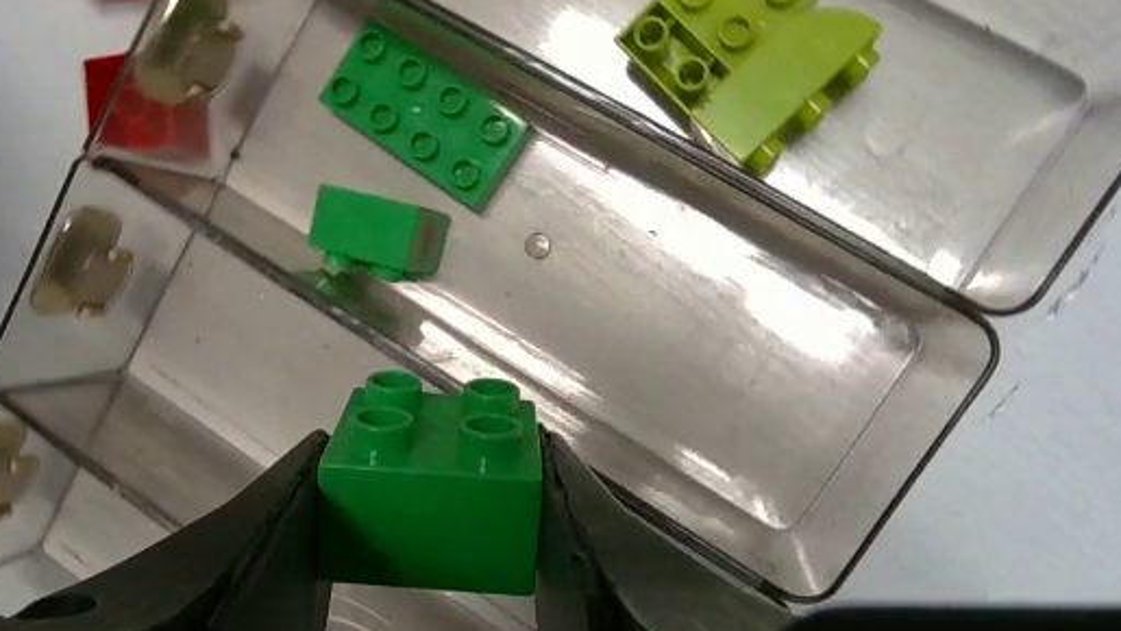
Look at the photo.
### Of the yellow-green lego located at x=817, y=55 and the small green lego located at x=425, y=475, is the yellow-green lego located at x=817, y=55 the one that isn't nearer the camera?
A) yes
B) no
A)

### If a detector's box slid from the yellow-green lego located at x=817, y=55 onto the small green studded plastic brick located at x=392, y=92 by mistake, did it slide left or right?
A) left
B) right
A)

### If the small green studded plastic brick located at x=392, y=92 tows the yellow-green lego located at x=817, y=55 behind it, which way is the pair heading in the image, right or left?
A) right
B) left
B)

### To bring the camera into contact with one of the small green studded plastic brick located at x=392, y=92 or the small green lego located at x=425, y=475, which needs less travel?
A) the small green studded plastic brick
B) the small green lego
B)

